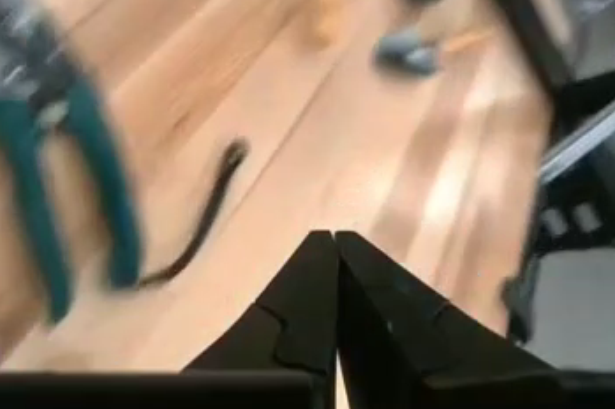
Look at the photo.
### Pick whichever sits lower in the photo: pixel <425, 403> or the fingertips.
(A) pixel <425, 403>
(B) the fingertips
(A)

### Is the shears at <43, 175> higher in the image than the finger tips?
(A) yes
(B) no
(A)

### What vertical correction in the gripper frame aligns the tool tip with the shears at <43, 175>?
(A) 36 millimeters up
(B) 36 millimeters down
(B)

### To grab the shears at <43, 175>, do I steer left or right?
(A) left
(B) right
(A)

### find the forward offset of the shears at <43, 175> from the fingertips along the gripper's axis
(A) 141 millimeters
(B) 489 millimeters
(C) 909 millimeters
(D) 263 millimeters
(A)

